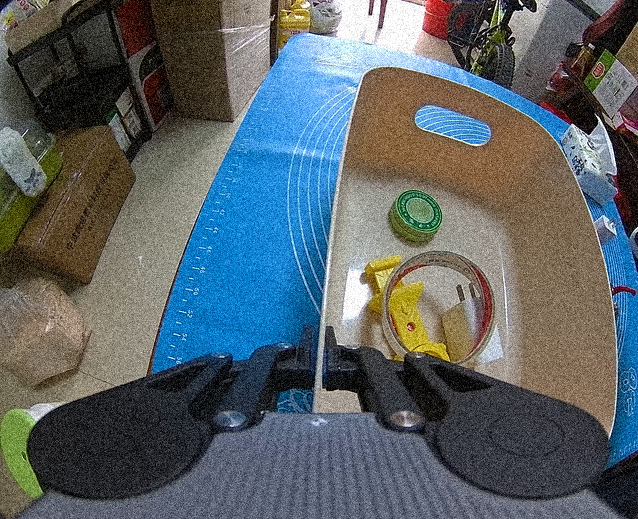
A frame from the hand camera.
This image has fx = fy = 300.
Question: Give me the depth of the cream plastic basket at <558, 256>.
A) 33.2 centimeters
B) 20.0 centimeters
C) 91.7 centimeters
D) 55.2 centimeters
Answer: B)

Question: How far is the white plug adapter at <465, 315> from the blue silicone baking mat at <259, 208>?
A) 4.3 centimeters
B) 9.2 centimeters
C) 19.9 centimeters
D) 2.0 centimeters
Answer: C)

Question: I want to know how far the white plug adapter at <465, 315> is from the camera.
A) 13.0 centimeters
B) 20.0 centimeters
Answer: B)

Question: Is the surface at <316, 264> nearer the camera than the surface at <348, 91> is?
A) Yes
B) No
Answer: A)

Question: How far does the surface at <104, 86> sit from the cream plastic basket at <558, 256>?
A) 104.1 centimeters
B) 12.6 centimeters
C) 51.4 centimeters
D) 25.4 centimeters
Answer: A)

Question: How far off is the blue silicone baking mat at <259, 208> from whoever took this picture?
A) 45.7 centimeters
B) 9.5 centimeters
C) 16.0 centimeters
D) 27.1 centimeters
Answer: D)

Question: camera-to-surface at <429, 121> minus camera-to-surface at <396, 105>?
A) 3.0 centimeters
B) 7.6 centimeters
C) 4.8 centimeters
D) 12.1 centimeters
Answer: D)

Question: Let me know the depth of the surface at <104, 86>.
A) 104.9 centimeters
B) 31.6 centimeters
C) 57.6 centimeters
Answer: C)

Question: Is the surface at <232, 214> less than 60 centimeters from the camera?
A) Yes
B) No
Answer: A)

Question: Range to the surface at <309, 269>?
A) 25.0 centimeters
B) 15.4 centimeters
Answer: A)

